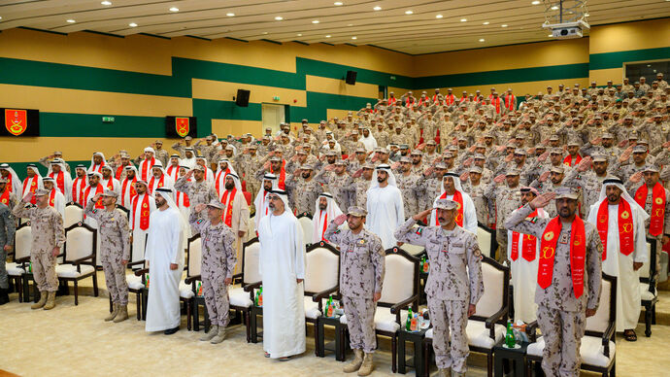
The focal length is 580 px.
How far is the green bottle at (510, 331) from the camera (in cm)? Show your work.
Edges: (510, 319), (510, 348)
Physical size ≈ 23.2 cm
Size in the image = 348 - 319 = 29 px
Depth = focal length · physical size / size in the image = 580 · 23.2 / 29 = 464.0 cm
